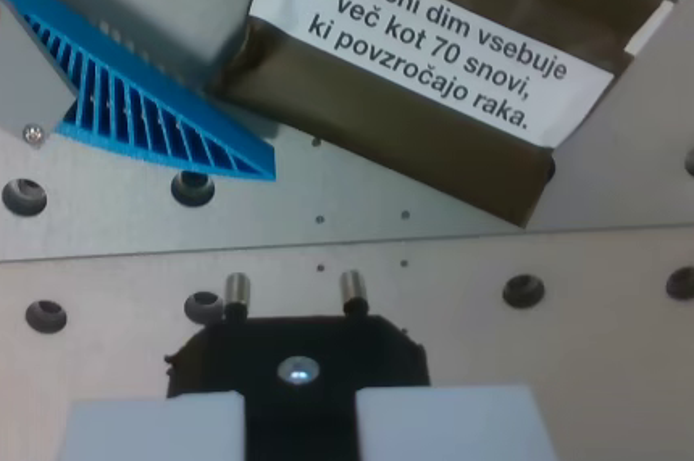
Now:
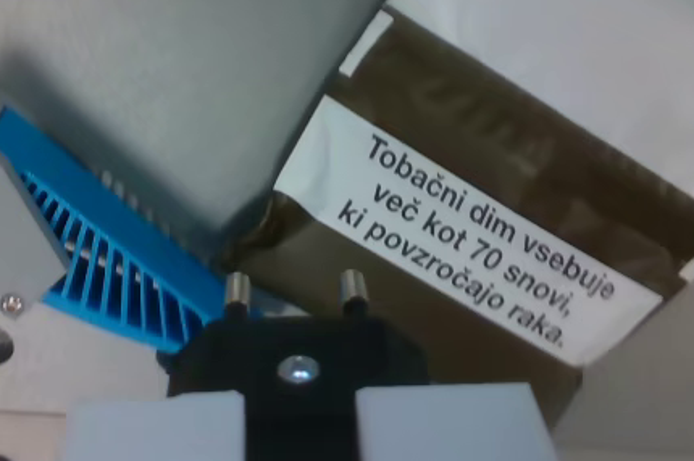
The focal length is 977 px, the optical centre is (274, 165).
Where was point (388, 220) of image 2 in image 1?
[353, 28]
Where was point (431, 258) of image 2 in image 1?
[397, 59]
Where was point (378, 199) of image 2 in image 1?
[342, 10]
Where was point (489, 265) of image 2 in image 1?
[450, 59]
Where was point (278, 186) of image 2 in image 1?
[252, 11]
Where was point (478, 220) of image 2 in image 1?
[434, 19]
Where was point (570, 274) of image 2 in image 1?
[524, 60]
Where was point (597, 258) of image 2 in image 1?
[547, 43]
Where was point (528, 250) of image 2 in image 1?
[483, 42]
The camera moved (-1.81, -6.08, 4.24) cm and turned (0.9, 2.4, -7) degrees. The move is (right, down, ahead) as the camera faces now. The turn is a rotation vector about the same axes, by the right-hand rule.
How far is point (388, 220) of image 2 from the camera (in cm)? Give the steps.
Same point in image 1: (353, 28)
Lens distortion: small
Without the rotation = (353, 28) rotated by (-0.9, -2.4, 7) degrees = (327, 52)
Disparity in y = 52 − 220 = -168 px
Pixels from centre = 52 − 165 = -113 px
Depth = (focal length × move down − pixels from centre × move ahead) ÷ disparity = (977 × (-6.08) − (-113) × 4.24) ÷ (-168) = (-5940.16 − (-479.12)) ÷ (-168) = -5461.04 ÷ (-168) = 32.5 cm
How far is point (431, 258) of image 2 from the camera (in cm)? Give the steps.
Same point in image 1: (397, 59)
Lens distortion: small
Without the rotation = (397, 59) rotated by (-0.9, -2.4, 7) degrees = (367, 88)
Disparity in y = 88 − 258 = -170 px
Pixels from centre = 88 − 165 = -77 px
Depth = (focal length × move down − pixels from centre × move ahead) ÷ disparity = (977 × (-6.08) − (-77) × 4.24) ÷ (-170) = (-5940.16 − (-326.48)) ÷ (-170) = -5613.68 ÷ (-170) = 33.0 cm
